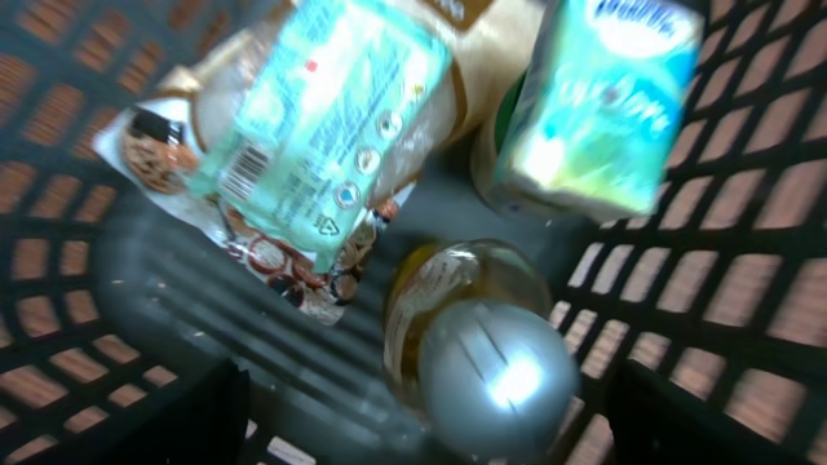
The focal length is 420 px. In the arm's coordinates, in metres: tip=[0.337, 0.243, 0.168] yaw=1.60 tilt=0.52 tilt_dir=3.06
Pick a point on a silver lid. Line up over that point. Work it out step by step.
Silver lid: at (498, 368)
Where the gripper would land: (410, 381)
Error right in the picture ≈ 0.015 m
Error up in the picture ≈ 0.008 m
Picture right, in the arm's axes = (cos(yaw), sin(yaw)) = (cos(1.60), sin(1.60)) = (-0.029, 1.000)
Picture up, in the arm's axes = (-sin(yaw), cos(yaw)) = (-1.000, -0.029)
Move = error right · picture right + error up · picture up = 0.015 · (-0.029, 1.000) + 0.008 · (-1.000, -0.029) = (-0.008, 0.015) m
New position = tip + move = (0.337, 0.243) + (-0.008, 0.015) = (0.329, 0.258) m
Distance to move = √((-0.008)² + 0.015²) = 0.017 m
Already lined up (within 0.02 m)? 0.017 < 0.02, so yes
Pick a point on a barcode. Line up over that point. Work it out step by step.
Barcode: at (248, 167)
Where the gripper would land: (410, 381)
Error right in the picture ≈ -0.070 m
Error up in the picture ≈ 0.070 m
Picture right, in the arm's axes = (cos(yaw), sin(yaw)) = (cos(1.60), sin(1.60)) = (-0.029, 1.000)
Picture up, in the arm's axes = (-sin(yaw), cos(yaw)) = (-1.000, -0.029)
Move = error right · picture right + error up · picture up = -0.070 · (-0.029, 1.000) + 0.070 · (-1.000, -0.029) = (-0.068, -0.072) m
New position = tip + move = (0.337, 0.243) + (-0.068, -0.072) = (0.269, 0.171) m
Distance to move = √((-0.068)² + (-0.072)²) = 0.099 m
Already lined up (within 0.02 m)? 0.099 ≥ 0.02, so no
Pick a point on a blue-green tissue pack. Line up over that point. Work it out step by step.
Blue-green tissue pack: at (596, 118)
Where the gripper would land: (410, 381)
Error right in the picture ≈ 0.063 m
Error up in the picture ≈ 0.075 m
Picture right, in the arm's axes = (cos(yaw), sin(yaw)) = (cos(1.60), sin(1.60)) = (-0.029, 1.000)
Picture up, in the arm's axes = (-sin(yaw), cos(yaw)) = (-1.000, -0.029)
Move = error right · picture right + error up · picture up = 0.063 · (-0.029, 1.000) + 0.075 · (-1.000, -0.029) = (-0.077, 0.061) m
New position = tip + move = (0.337, 0.243) + (-0.077, 0.061) = (0.260, 0.304) m
Distance to move = √((-0.077)² + 0.061²) = 0.098 m
Already lined up (within 0.02 m)? 0.098 ≥ 0.02, so no
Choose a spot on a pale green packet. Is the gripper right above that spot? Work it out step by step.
Pale green packet: at (349, 78)
Where the gripper would land: (410, 381)
Error right in the picture ≈ -0.023 m
Error up in the picture ≈ 0.109 m
Picture right, in the arm's axes = (cos(yaw), sin(yaw)) = (cos(1.60), sin(1.60)) = (-0.029, 1.000)
Picture up, in the arm's axes = (-sin(yaw), cos(yaw)) = (-1.000, -0.029)
Move = error right · picture right + error up · picture up = -0.023 · (-0.029, 1.000) + 0.109 · (-1.000, -0.029) = (-0.108, -0.026) m
New position = tip + move = (0.337, 0.243) + (-0.108, -0.026) = (0.229, 0.217) m
Distance to move = √((-0.108)² + (-0.026)²) = 0.111 m
Lined up (within 0.02 m)? 0.111 ≥ 0.02, so no
